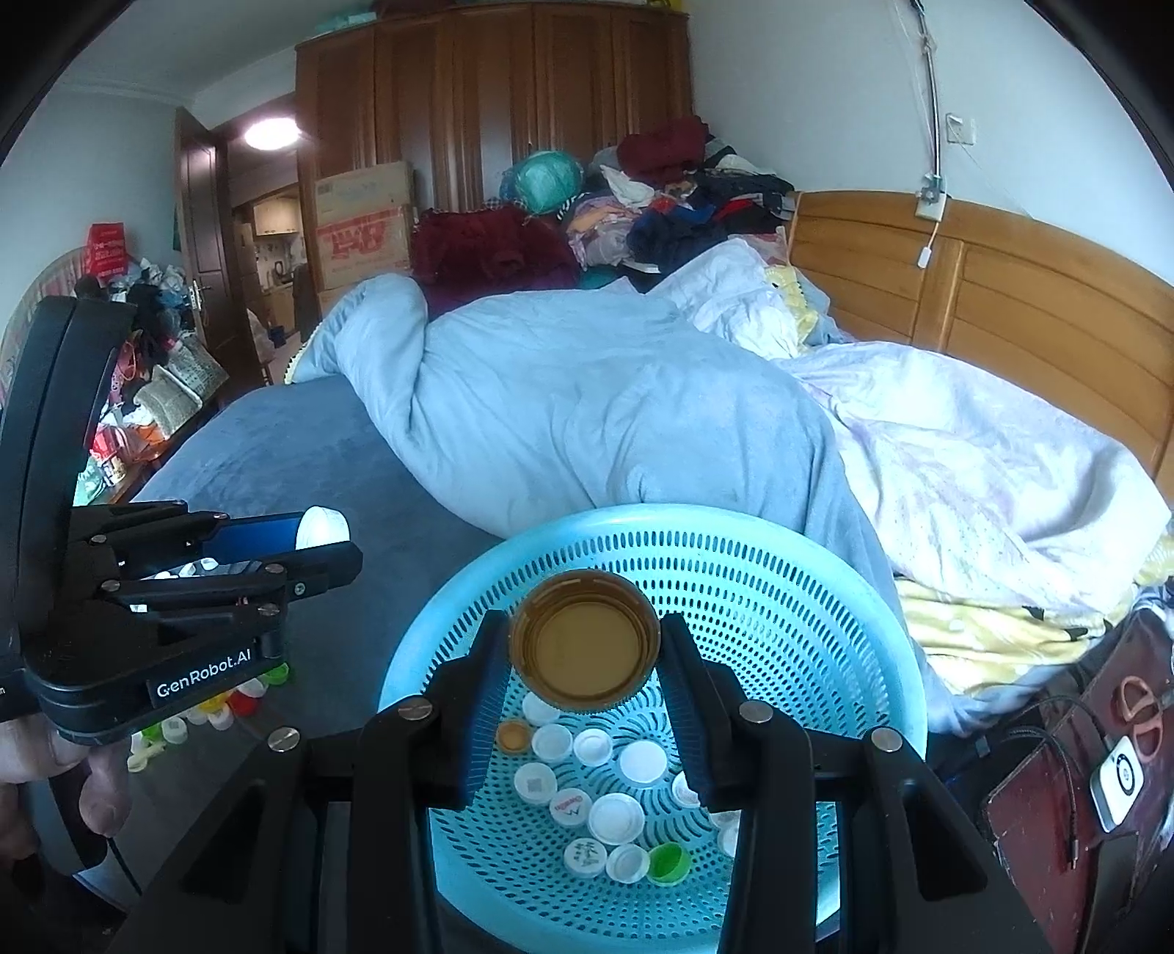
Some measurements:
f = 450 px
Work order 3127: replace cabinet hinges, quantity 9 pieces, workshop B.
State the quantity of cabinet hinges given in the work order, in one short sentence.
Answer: The work order lists 9 pieces.
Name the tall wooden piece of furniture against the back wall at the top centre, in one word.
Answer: Wardrobe
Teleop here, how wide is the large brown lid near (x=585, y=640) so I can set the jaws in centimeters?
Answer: 3.8
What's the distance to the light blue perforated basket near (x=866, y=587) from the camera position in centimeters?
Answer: 28.9
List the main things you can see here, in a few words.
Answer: Grippers, bottle caps, basket, bed, blankets, wardrobe, clothes, boxes
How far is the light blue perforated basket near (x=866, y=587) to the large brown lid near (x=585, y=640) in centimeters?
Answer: 28.2
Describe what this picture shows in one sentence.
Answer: A gripper holds a brown cap over a light blue perforated basket containing bottle caps, in a cluttered bedroom with an unmade bed.
